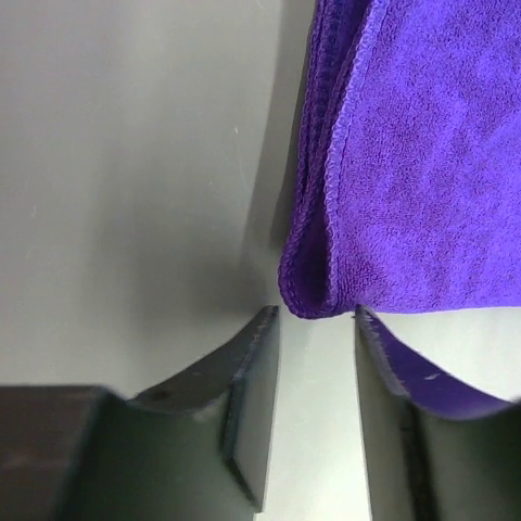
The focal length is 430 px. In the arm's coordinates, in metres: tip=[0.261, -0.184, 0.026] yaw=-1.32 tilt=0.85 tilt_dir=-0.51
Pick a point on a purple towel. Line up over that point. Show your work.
Purple towel: at (477, 136)
Going straight down, the gripper lands at: (315, 315)
Error right in the picture: about 0.078 m
Error up in the picture: about 0.059 m
Picture right, in the arm's axes = (cos(yaw), sin(yaw)) = (cos(-1.32), sin(-1.32)) = (0.248, -0.969)
Picture up, in the arm's axes = (-sin(yaw), cos(yaw)) = (0.969, 0.248)
Move = error right * picture right + error up * picture up = 0.078 * (0.248, -0.969) + 0.059 * (0.969, 0.248) = (0.077, -0.061) m
Target = tip + move = (0.261, -0.184) + (0.077, -0.061) = (0.338, -0.245) m
Distance to move = sqrt(0.077^2 + (-0.061)^2) = 0.098 m
Lined up already (within 0.02 m)? 0.098 >= 0.02, so no
